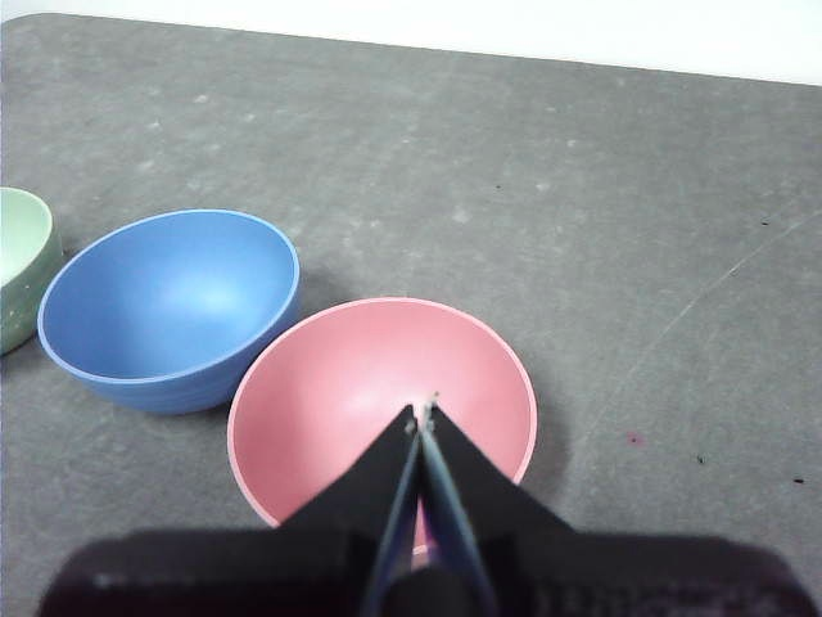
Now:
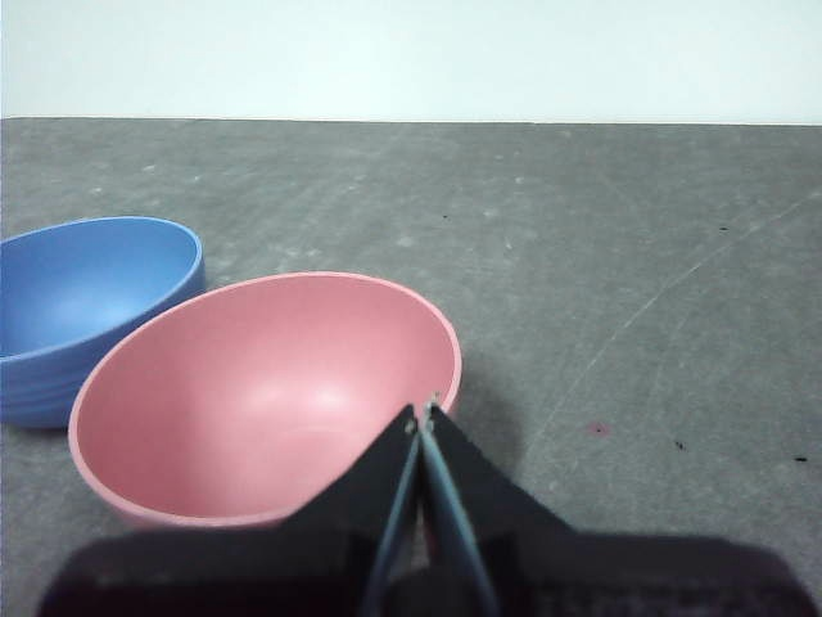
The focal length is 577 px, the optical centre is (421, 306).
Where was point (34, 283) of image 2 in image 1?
[139, 268]
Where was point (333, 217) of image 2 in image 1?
[390, 180]
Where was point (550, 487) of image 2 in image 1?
[591, 492]
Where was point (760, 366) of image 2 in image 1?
[778, 386]
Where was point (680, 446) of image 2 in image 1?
[700, 461]
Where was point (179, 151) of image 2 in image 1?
[227, 76]
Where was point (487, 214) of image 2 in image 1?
[539, 186]
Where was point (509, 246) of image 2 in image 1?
[560, 229]
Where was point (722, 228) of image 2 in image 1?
[764, 222]
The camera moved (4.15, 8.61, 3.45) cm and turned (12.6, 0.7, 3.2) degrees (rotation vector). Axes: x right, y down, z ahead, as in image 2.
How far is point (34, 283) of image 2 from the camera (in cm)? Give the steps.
Match in image 1: (139, 268)
Lens distortion: small
With the camera's turn undone = (139, 268) rotated by (-12.6, -0.7, -3.2) degrees = (128, 412)
Parallax in y = 412 - 283 = 129 px
Pixels from centre = 412 - 306 = 106 px
Depth = (focal length * move down - pixels from centre * move ahead) / parallax = (577 * 8.61 - 106 * 3.45) / 129 = (4967.97 - 365.7) / 129 = 4602.27 / 129 = 35.7 cm
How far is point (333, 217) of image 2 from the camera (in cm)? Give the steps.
Match in image 1: (390, 180)
Lens distortion: small
With the camera's turn undone = (390, 180) rotated by (-12.6, -0.7, -3.2) degrees = (380, 311)
Parallax in y = 311 - 217 = 94 px
Pixels from centre = 311 - 306 = 5 px
Depth = (focal length * move down - pixels from centre * move ahead) / parallax = (577 * 8.61 - 5 * 3.45) / 94 = (4967.97 - 17.25) / 94 = 4950.72 / 94 = 52.7 cm
